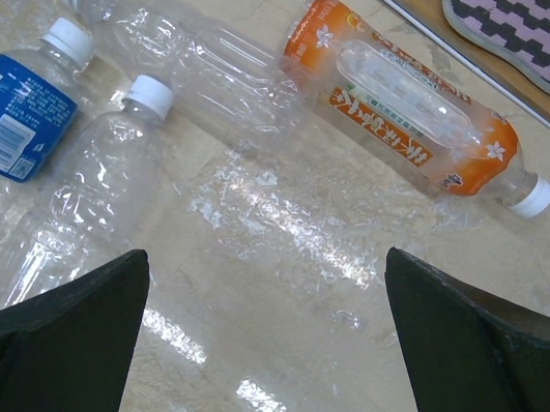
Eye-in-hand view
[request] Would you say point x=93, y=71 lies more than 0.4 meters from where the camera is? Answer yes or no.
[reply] no
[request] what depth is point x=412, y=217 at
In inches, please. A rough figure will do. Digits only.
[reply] 13
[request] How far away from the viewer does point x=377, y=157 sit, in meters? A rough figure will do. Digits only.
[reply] 0.33
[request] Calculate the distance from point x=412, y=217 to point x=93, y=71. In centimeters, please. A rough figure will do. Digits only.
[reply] 28
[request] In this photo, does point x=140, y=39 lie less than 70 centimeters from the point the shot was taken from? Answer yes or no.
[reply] yes
